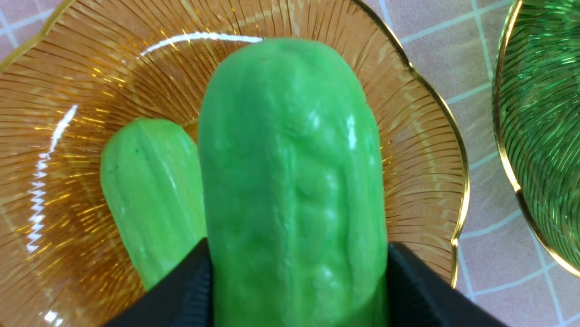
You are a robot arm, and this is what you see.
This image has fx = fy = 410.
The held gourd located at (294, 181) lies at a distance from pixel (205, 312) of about 38 mm.
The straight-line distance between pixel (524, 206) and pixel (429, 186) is 45 mm.
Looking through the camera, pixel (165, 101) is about 214 mm away.
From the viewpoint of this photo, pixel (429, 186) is 213 mm away.
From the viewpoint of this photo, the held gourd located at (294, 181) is 89 mm away.
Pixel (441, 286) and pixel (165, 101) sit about 171 mm from each other.
